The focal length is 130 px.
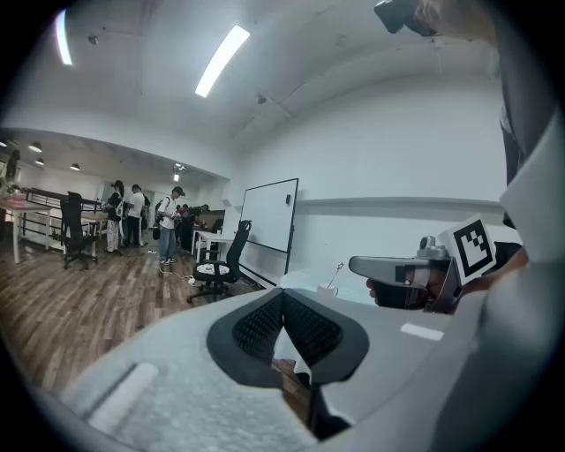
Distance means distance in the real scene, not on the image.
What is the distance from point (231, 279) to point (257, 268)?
0.806 meters

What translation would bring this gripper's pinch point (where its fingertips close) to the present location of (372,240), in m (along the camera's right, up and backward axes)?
(0.903, -0.119, -1.089)

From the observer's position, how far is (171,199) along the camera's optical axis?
2308mm

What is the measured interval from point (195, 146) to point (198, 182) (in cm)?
283.4

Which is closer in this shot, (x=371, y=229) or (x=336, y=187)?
(x=371, y=229)

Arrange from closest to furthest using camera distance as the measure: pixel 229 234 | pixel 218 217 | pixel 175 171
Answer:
pixel 229 234 < pixel 218 217 < pixel 175 171

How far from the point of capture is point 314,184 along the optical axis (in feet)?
5.249

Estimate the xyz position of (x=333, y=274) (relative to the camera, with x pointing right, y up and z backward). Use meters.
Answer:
(0.459, -0.464, -1.135)

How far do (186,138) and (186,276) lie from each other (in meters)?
2.896

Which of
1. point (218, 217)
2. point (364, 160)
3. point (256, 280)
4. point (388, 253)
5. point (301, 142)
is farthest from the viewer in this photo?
point (218, 217)

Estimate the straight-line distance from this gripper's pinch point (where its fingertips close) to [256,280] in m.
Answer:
2.526

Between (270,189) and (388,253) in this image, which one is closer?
(388,253)

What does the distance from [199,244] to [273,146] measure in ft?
8.810

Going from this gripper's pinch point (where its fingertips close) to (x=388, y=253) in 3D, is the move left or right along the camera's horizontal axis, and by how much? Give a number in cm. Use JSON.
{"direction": "right", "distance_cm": 101.0}

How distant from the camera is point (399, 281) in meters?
0.120

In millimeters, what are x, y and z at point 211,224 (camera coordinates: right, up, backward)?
(-2254, -33, -3901)

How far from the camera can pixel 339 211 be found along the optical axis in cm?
149.4

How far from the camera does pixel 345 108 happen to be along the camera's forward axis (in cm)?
140.1

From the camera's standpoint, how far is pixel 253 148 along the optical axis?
2901 millimetres

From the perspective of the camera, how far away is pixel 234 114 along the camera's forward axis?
89.54 inches

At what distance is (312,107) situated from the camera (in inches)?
71.93

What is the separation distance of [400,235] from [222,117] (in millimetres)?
3760

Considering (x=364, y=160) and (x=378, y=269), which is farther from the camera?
(x=364, y=160)

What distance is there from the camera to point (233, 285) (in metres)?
2.196

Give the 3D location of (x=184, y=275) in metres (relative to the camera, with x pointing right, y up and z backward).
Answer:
(-1.842, -0.975, -2.055)

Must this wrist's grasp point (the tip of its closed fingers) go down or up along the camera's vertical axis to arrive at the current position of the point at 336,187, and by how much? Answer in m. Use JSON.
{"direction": "up", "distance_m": 0.453}

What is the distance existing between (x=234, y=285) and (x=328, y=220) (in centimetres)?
195.1
